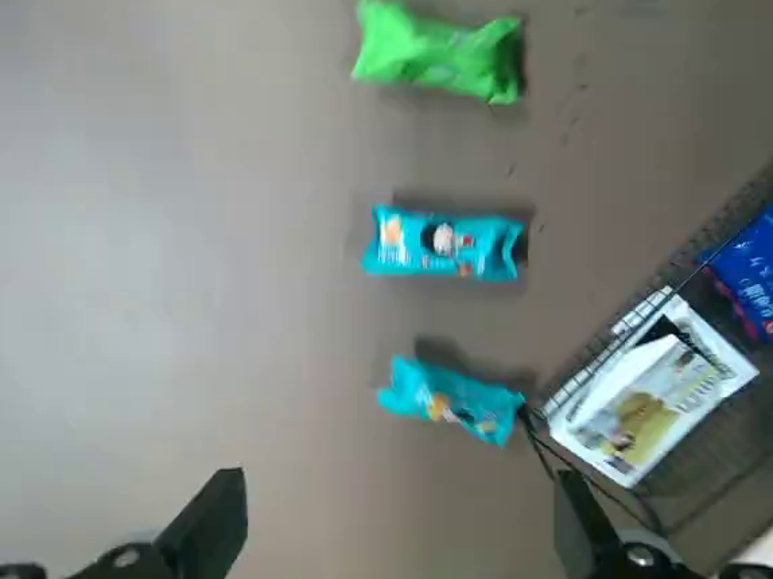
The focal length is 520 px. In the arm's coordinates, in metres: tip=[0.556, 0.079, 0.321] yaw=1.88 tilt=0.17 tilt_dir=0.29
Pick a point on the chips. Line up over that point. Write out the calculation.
Chips: pixel (445, 248)
Spot straight below the gripper: (423, 263)
Offset right in the picture ≈ 0.018 m
Offset up in the picture ≈ 0.012 m
Picture right, in the arm's axes = (cos(yaw), sin(yaw)) = (cos(1.88), sin(1.88)) = (-0.304, 0.953)
Picture up, in the arm's axes = (-sin(yaw), cos(yaw)) = (-0.953, -0.304)
Move = offset right * picture right + offset up * picture up = 0.018 * (-0.304, 0.953) + 0.012 * (-0.953, -0.304) = (-0.017, 0.014) m
Goal = tip + move = (0.556, 0.079) + (-0.017, 0.014) = (0.539, 0.093) m
Distance to move = sqrt((-0.017)^2 + 0.014^2) = 0.022 m
Lined up to begin with (within 0.02 m)? 0.022 >= 0.02, so no
